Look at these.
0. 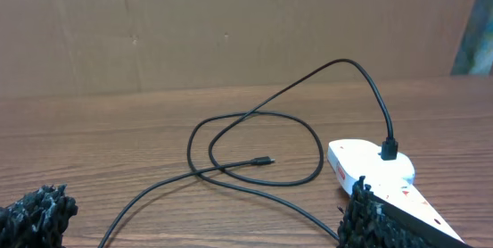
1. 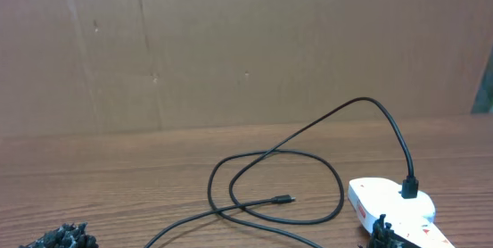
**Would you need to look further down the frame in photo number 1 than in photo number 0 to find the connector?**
yes

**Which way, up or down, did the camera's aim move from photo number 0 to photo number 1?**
up

